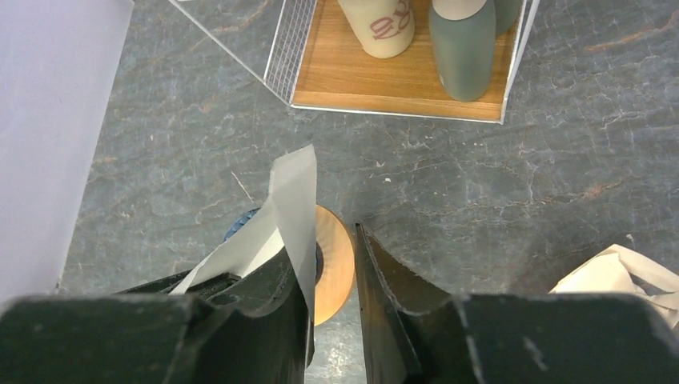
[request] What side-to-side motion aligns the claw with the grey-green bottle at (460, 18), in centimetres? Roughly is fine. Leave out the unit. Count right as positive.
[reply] +11
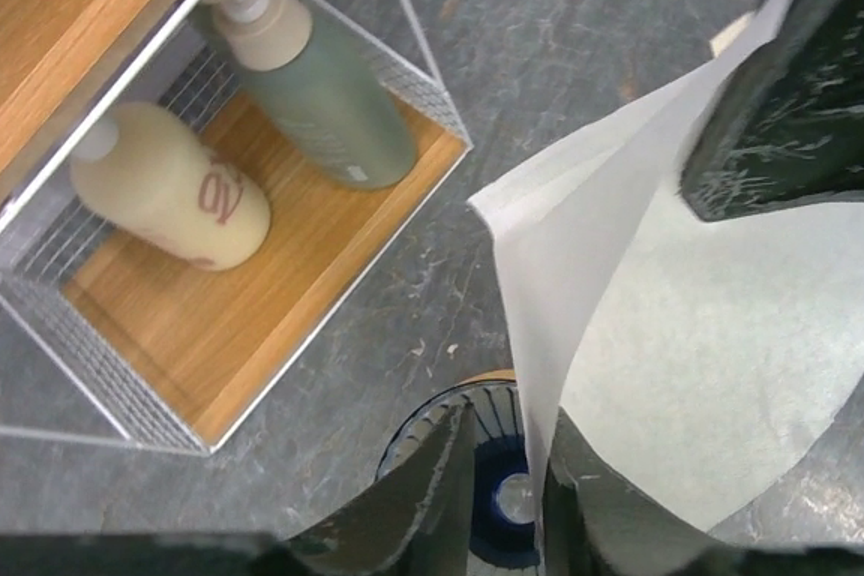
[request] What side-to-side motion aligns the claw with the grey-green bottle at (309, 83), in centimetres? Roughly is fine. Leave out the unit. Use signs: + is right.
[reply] -11
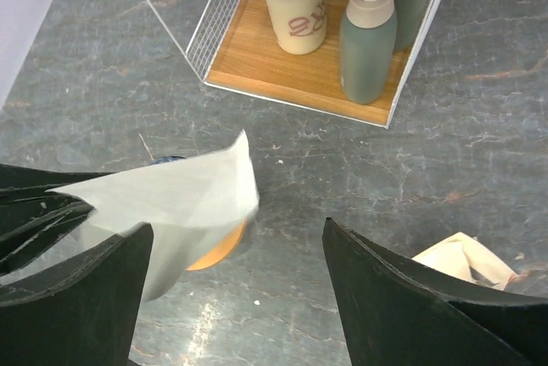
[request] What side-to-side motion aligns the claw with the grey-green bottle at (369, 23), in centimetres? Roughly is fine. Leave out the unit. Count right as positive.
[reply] +14
